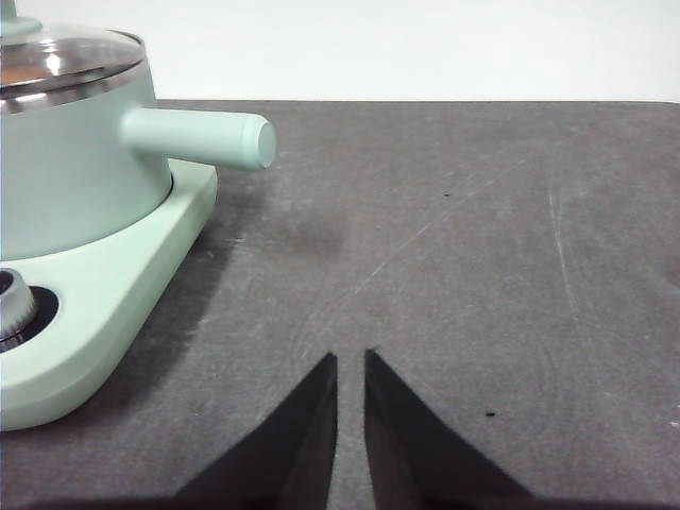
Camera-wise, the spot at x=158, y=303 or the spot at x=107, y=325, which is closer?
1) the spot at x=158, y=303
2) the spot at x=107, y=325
2
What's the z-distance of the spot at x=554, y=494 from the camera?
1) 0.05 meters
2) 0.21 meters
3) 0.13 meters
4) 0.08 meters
2
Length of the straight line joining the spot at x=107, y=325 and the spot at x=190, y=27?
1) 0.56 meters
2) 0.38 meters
1
